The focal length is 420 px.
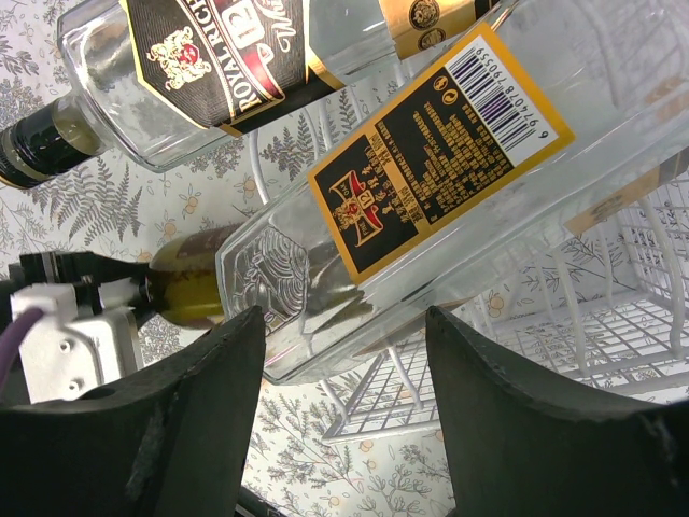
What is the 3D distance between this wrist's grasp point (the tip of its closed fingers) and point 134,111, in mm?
115

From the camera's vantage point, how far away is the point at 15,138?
19.6 cm

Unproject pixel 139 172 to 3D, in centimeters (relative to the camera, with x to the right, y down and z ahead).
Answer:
(-20.0, -8.6, 40.0)

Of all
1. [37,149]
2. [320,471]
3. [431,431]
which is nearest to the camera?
[37,149]

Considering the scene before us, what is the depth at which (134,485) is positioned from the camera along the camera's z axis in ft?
0.203

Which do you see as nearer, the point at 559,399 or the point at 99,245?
the point at 559,399

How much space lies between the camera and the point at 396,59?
148mm

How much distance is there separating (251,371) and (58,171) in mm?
154

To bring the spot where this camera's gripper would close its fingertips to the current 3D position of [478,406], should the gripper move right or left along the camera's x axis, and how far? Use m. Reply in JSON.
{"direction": "right", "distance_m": 0.030}

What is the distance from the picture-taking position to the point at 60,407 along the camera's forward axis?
61mm

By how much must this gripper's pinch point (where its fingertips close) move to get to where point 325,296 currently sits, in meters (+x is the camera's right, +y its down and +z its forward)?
(-0.006, -0.008, -0.005)

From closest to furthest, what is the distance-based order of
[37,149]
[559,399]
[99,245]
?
[559,399] → [37,149] → [99,245]

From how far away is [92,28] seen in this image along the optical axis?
0.154m

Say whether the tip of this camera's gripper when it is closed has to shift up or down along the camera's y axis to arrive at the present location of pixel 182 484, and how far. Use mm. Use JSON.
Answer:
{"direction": "down", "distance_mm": 21}

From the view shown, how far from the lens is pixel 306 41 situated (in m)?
0.142

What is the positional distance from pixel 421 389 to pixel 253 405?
0.795 feet

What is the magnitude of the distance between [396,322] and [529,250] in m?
0.048

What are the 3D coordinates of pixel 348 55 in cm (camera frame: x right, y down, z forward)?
(0.0, -7.1, 14.4)

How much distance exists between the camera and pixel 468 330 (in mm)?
117

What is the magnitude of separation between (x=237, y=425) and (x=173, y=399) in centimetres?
4.2

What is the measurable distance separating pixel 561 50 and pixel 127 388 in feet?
0.436

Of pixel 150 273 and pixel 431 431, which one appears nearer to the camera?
pixel 150 273

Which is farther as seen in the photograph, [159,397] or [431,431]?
[431,431]

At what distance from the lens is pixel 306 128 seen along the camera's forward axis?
13.77 inches

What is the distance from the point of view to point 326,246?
14.4cm

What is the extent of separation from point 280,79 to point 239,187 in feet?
0.773

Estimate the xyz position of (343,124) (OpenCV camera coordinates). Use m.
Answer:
(-0.004, -0.112, 0.340)
